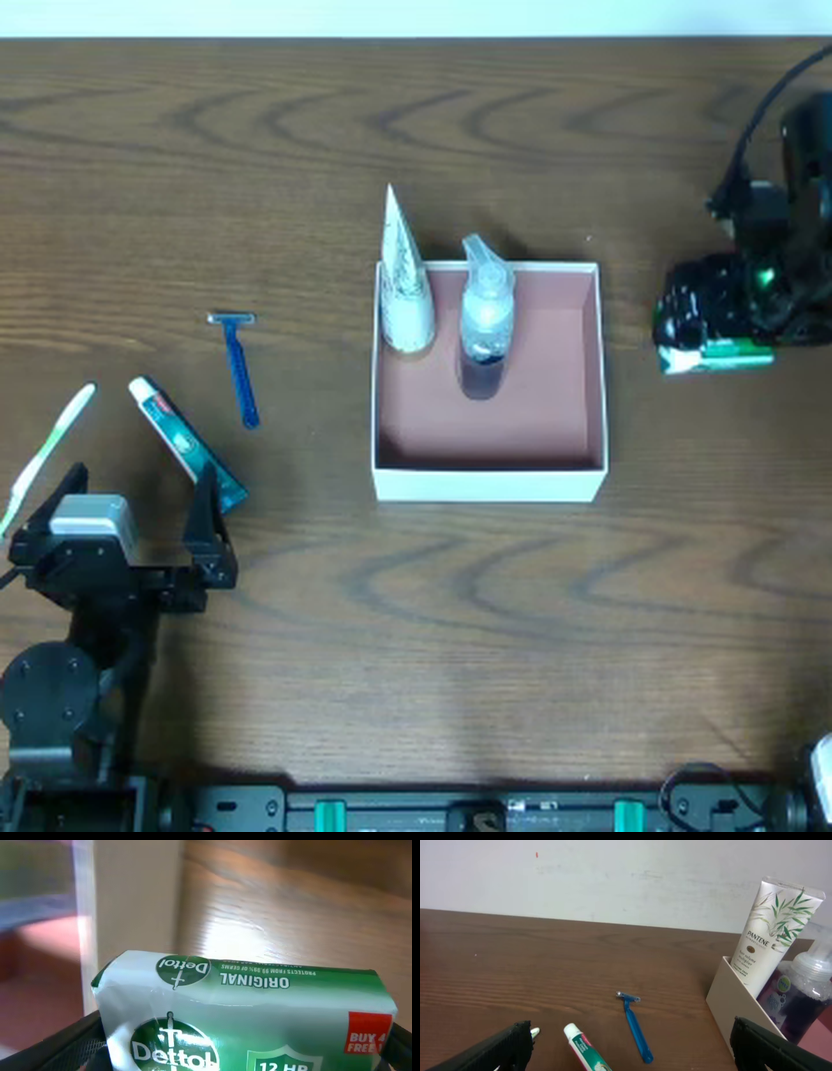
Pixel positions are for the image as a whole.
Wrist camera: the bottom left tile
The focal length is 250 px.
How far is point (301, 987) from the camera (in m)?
0.068
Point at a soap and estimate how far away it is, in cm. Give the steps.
Position in the image: (247, 1018)
Edges: (99, 1010), (397, 1010)
Size in the image = 397 - 99 = 298 px
True size ≈ 7.9 cm
Depth = focal length · true size / size in the image = 250 · 7.9 / 298 = 6.6 cm
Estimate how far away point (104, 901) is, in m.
0.123
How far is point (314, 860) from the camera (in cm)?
17.1
